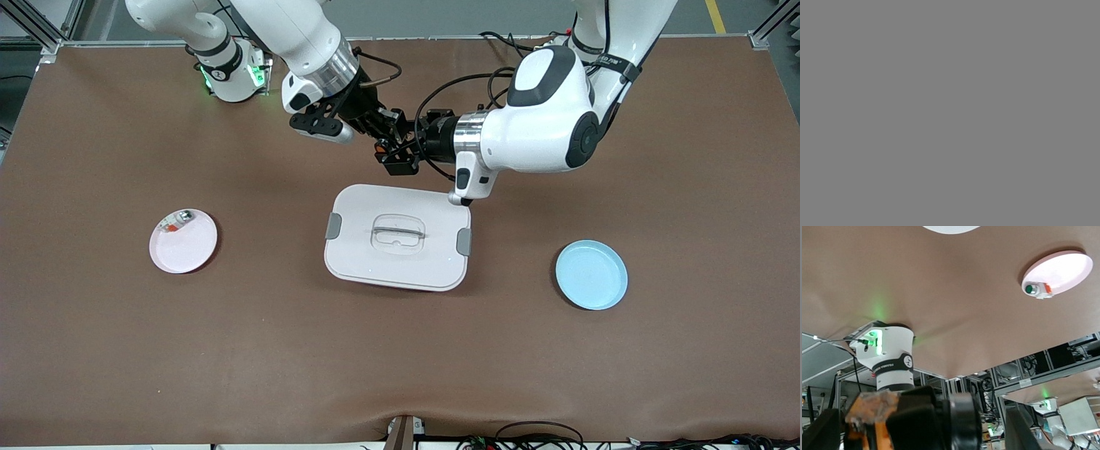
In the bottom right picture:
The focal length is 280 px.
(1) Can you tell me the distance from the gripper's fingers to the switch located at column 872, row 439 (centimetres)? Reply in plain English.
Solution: Distance from the fingertips to the switch located at column 872, row 439: 3.6 cm.
